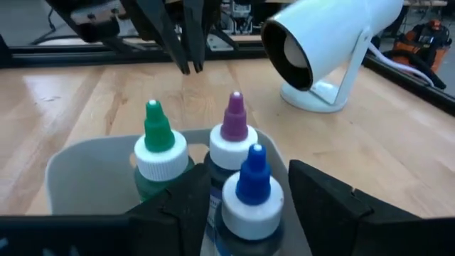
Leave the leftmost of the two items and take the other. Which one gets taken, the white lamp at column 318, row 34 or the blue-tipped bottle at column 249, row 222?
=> the white lamp
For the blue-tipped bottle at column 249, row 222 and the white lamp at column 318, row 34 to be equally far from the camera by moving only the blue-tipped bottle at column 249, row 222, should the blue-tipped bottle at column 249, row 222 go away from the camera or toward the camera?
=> away from the camera
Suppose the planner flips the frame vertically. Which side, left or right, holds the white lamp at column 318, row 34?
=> right
